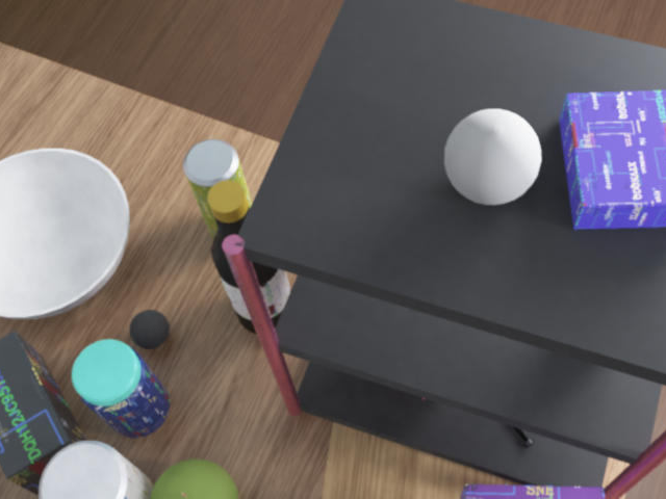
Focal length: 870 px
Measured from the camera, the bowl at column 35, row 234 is 953 millimetres away.
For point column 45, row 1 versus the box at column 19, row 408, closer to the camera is the box at column 19, row 408.
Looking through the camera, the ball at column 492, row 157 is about 487 millimetres away.
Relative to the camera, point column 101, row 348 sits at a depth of 764 millimetres.
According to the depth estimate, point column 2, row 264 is 933 millimetres from the camera.
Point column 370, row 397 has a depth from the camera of 831 millimetres.
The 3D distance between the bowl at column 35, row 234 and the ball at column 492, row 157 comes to 626 millimetres.
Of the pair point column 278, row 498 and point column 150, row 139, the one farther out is point column 150, row 139.
